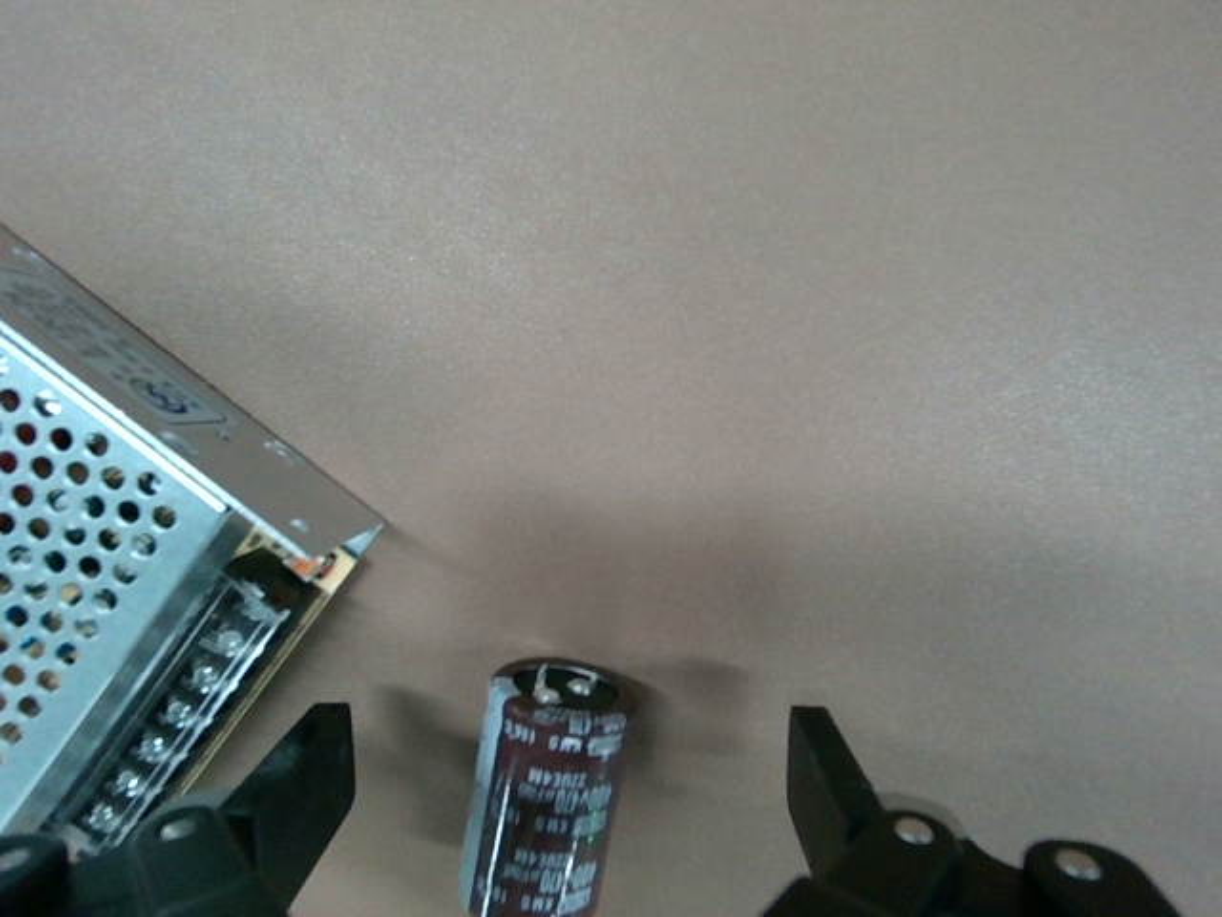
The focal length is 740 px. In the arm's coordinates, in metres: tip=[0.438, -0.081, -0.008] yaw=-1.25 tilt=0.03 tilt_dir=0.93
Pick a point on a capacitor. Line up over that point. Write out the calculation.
Capacitor: pixel (548, 768)
Where the gripper would land: (570, 746)
Gap right in the picture ≈ -0.002 m
Gap up in the picture ≈ 0.007 m (measured parallel to the ground, though from here the point appears below the landing spot)
Picture right, in the arm's axes = (cos(yaw), sin(yaw)) = (cos(-1.25), sin(-1.25)) = (0.315, -0.949)
Picture up, in the arm's axes = (-sin(yaw), cos(yaw)) = (0.949, 0.315)
Move = gap right × picture right + gap up × picture up = -0.002 × (0.315, -0.949) + 0.007 × (0.949, 0.315) = (0.006, 0.004) m
Goal = tip + move = (0.438, -0.081) + (0.006, 0.004) = (0.444, -0.077) m
Length of the move = √(0.006² + 0.004²) = 0.007 m
Already lined up (within 0.02 m)? 0.007 < 0.02, so yes
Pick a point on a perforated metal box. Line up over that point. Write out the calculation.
Perforated metal box: pixel (176, 545)
Where the gripper would land: (570, 746)
Gap right in the picture ≈ -0.063 m
Gap up in the picture ≈ 0.052 m
Picture right, in the arm's axes = (cos(yaw), sin(yaw)) = (cos(-1.25), sin(-1.25)) = (0.315, -0.949)
Picture up, in the arm's axes = (-sin(yaw), cos(yaw)) = (0.949, 0.315)
Move = gap right × picture right + gap up × picture up = -0.063 × (0.315, -0.949) + 0.052 × (0.949, 0.315) = (0.030, 0.076) m
Goal = tip + move = (0.438, -0.081) + (0.030, 0.076) = (0.468, -0.005) m
Length of the move = √(0.030² + 0.076²) = 0.082 m
Already lined up (within 0.02 m)? 0.082 ≥ 0.02, so no
